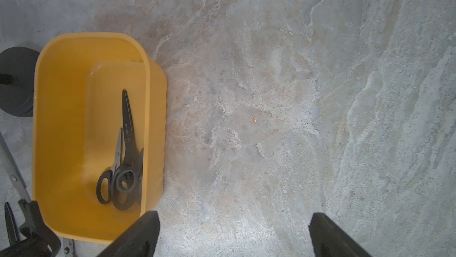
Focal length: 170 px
Estimate the sideways and vertical offset of the shallow mustard-yellow plastic storage box at column 88, row 65 from the gripper's line of sight. Report lengths in cm. Approximately 23.7 cm to the left and 4.4 cm up.
gripper pushed 40 cm where it points... still short of the shallow mustard-yellow plastic storage box at column 88, row 65? No
